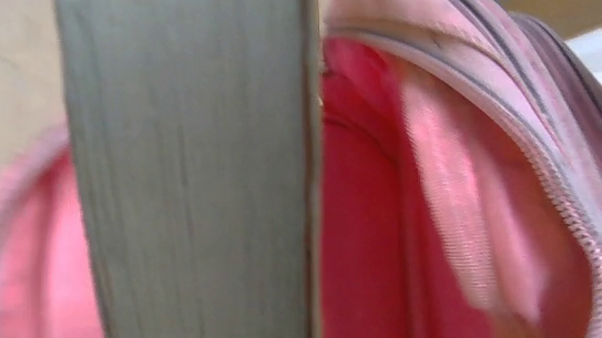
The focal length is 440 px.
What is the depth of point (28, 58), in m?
0.253
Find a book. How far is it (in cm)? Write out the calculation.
Pixel: (192, 231)
Edges: (84, 220), (317, 217)
Size in the image = √((317 − 84)² + (220 − 217)²) = 233 px
Actual size ≈ 2.6 cm
Depth = focal length × actual size / size in the image = 440 × 2.6 / 233 = 4.9 cm
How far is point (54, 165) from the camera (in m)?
0.247
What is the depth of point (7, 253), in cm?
23.2
